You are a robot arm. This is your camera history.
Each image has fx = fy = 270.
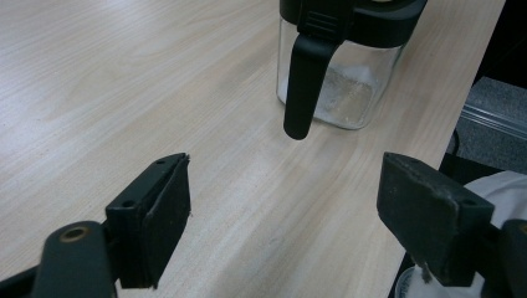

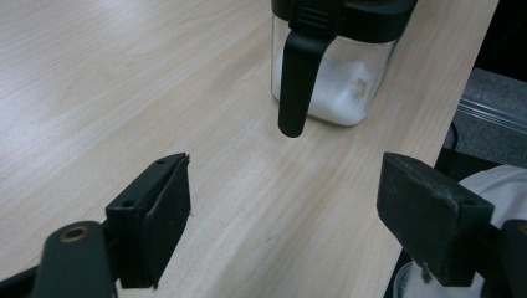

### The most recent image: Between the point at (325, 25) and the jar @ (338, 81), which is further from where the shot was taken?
jar @ (338, 81)

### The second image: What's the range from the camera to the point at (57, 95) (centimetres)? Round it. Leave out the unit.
21

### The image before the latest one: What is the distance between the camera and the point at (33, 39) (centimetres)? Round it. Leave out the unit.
27

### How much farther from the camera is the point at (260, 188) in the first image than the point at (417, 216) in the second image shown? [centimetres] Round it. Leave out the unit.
8

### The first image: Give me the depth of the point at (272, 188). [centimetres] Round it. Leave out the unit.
16

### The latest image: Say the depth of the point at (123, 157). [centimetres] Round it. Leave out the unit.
18

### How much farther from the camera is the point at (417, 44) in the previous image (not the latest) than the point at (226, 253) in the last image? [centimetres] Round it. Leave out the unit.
12

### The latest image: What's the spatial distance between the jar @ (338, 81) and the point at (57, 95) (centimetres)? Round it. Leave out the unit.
22

